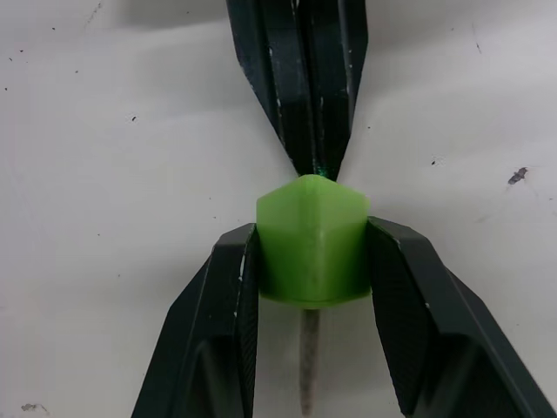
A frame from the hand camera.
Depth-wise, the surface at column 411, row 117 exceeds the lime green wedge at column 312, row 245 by 0.029 m.
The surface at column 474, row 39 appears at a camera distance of 0.111 m.
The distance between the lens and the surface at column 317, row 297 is 0.076 m.
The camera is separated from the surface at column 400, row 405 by 0.070 m.
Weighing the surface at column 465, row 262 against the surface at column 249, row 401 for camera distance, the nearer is the surface at column 249, row 401.
